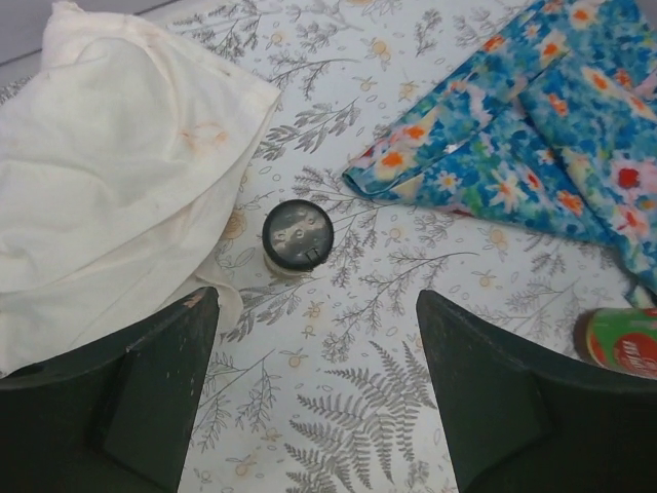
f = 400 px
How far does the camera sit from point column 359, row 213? Around 34.2 cm
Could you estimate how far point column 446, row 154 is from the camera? Around 32.2 cm
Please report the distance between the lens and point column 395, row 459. Around 31.8 cm
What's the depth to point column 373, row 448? Around 31.7 cm
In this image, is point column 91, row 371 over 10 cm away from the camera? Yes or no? No
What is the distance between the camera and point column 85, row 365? Around 7.9 cm
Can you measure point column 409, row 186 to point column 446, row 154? Around 3.9 cm
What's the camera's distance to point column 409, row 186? Around 32.2 cm
